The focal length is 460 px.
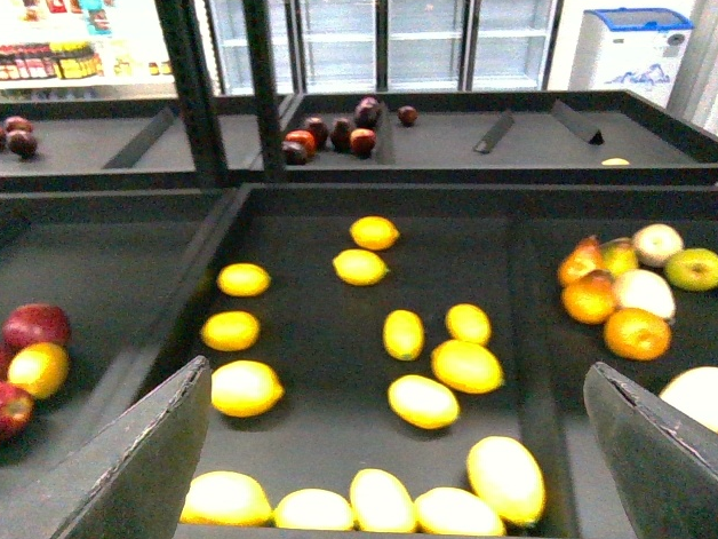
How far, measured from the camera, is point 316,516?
1.395 feet

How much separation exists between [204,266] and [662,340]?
69.6 cm

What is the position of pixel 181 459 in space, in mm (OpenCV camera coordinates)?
(-33, 35, 84)

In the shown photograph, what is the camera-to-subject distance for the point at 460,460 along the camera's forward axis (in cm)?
52.0

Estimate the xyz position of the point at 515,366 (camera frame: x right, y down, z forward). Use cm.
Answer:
(21.7, 13.5, 63.0)

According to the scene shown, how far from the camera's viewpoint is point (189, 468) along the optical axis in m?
0.090

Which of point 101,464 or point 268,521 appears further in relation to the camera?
point 268,521

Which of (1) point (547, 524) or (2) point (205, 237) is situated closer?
(1) point (547, 524)

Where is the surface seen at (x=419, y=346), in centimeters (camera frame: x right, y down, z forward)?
(8.6, 11.0, 65.0)

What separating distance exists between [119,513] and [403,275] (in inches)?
30.51

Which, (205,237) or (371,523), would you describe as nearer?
(371,523)

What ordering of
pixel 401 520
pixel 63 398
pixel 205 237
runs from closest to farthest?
1. pixel 401 520
2. pixel 63 398
3. pixel 205 237

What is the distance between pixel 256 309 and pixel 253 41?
0.515m

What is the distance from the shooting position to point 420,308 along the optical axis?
2.477 ft

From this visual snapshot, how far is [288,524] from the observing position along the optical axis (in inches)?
16.52

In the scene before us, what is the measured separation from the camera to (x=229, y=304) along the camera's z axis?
0.765 meters

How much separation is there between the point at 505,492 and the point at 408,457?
0.121 m

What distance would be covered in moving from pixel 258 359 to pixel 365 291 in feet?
0.744

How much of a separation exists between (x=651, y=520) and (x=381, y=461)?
48.0 centimetres

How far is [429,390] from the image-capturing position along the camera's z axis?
1.841ft

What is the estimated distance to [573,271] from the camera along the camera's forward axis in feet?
2.426

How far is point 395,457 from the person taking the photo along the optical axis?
1.736ft

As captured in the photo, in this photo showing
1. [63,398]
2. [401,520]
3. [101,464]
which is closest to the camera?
[101,464]
